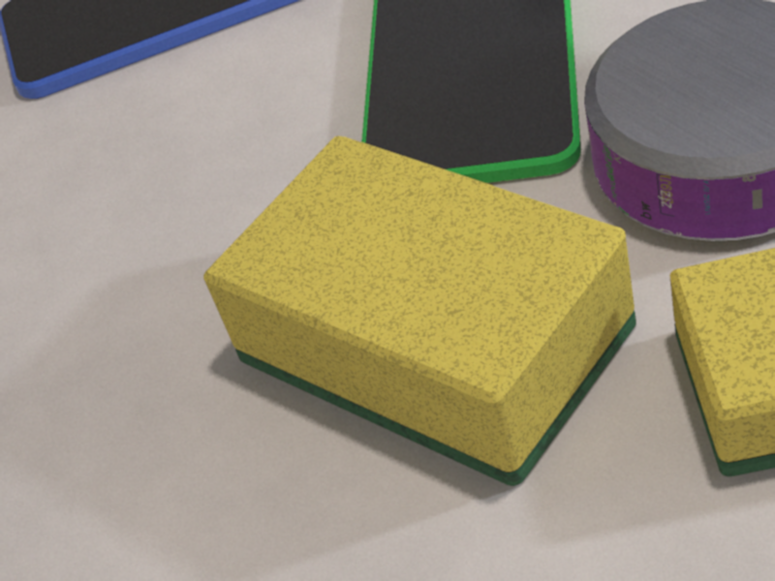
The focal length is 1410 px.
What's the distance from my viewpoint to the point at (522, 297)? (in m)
~0.386 m
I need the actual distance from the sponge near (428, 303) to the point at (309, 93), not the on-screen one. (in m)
~0.168 m
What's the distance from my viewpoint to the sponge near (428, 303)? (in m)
~0.392 m
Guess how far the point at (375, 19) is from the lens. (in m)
~0.544 m
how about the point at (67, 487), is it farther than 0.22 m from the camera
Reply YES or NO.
YES
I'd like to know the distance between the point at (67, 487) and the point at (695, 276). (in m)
~0.196 m
